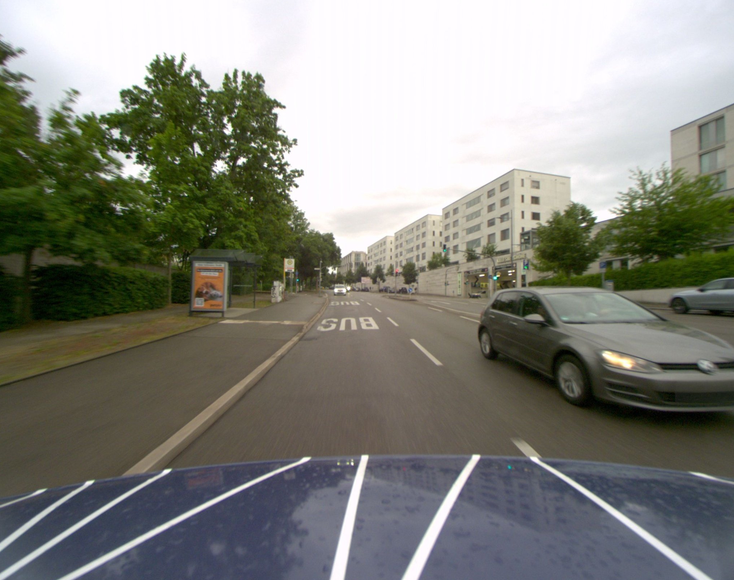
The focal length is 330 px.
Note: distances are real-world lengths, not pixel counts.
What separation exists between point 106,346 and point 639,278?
1279 inches

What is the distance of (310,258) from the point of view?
67.9m

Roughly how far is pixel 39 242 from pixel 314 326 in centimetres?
840

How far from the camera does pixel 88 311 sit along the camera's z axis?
11.0 meters

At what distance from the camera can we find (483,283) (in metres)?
65.4

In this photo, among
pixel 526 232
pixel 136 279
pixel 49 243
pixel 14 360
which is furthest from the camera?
pixel 526 232

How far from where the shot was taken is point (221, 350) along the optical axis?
8.00m

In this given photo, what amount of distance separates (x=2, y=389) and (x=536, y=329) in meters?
8.24

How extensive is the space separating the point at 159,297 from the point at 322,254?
49.7 m

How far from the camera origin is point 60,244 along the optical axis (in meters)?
8.18

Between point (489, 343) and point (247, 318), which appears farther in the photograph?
point (247, 318)

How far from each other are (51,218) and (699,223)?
34.4 meters

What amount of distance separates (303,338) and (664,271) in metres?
26.7

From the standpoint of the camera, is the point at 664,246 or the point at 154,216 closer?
the point at 154,216

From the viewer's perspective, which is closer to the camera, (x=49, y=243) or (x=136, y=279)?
(x=49, y=243)

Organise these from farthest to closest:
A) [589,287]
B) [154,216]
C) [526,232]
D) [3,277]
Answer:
[526,232] → [589,287] → [154,216] → [3,277]

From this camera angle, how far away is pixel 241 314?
15.5 metres

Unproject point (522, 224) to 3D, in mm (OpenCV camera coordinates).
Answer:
(27453, -11476, 58251)

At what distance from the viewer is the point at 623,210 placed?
85.4 feet

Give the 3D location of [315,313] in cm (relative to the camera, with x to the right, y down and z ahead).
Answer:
(-262, 122, 1673)

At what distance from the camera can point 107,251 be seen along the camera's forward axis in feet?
31.6

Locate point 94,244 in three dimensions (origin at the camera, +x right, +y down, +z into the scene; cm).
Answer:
(-727, -122, 875)

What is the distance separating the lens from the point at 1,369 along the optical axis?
5.78 m
